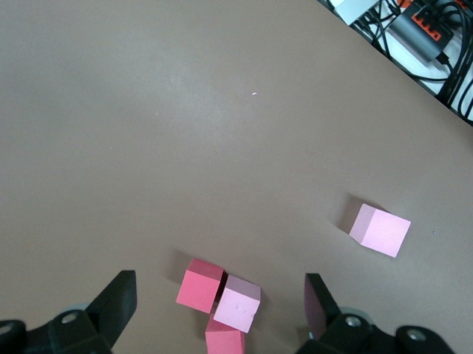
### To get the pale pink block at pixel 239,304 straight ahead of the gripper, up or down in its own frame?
Down

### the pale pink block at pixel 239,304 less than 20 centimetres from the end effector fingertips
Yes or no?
No

